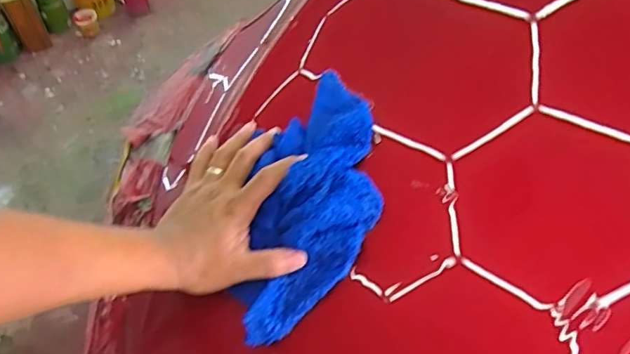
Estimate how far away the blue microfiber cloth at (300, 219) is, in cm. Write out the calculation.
Edges: (368, 105), (243, 326)
True size: about 24.1 cm
Size in pixels = sqrt((368 - 243)^2 + (326 - 105)^2) = 254 px
Focal length: about 500 px
Distance = focal length * true size / size in pixels = 500 * 24.1 / 254 = 47.4 cm
